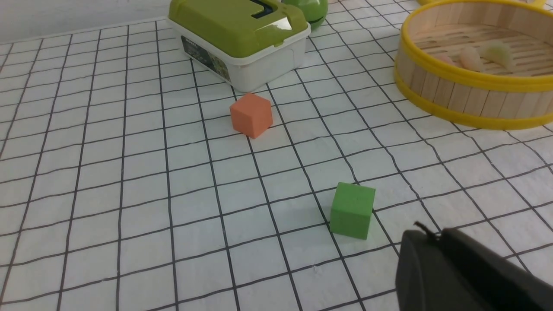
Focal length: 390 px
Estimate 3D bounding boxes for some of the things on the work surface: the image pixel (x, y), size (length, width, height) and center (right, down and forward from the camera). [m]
1. green cube: [351, 208]; [0.034, 0.034, 0.034]; [0.069, 0.053, 0.355] m

